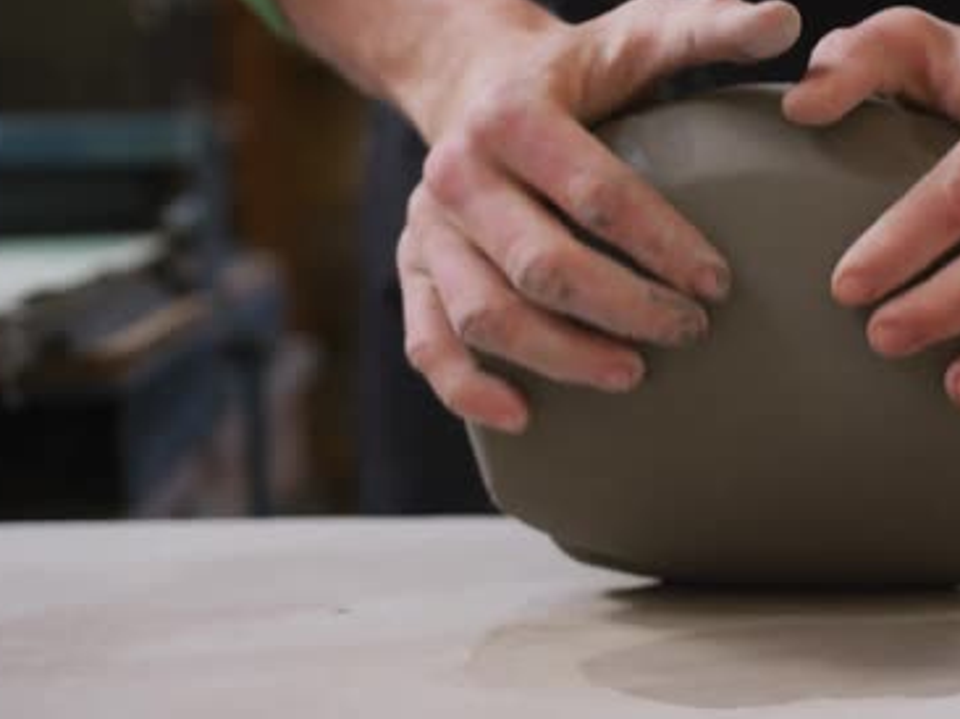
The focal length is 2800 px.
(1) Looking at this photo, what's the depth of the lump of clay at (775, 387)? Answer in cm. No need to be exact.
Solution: Roughly 101 centimetres from the viewpoint.
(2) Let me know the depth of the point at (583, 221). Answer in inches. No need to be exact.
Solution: The camera is 39 inches from the point at (583, 221).
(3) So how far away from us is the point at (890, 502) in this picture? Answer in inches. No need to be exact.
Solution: The depth is 40 inches.
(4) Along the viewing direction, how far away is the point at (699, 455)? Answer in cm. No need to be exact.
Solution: It's roughly 102 centimetres from the lens.
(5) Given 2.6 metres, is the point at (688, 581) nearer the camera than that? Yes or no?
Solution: Yes
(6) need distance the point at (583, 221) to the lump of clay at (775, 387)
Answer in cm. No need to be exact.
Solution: 9 centimetres
